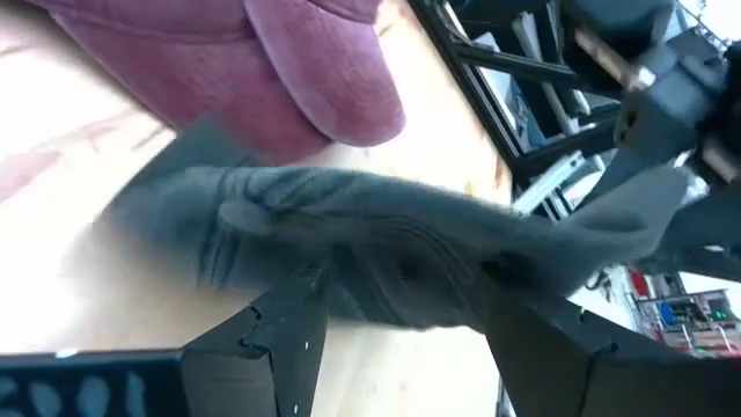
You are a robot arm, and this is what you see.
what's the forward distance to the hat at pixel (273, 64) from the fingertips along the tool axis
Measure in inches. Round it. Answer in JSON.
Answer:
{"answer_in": 4}
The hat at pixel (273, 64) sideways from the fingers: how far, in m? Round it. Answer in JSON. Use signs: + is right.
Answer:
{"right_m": -0.06}
